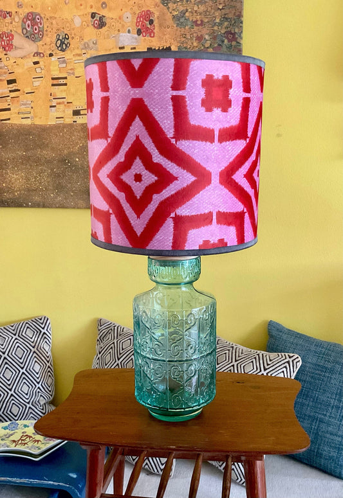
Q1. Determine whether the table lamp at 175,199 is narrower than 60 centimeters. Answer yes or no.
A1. yes

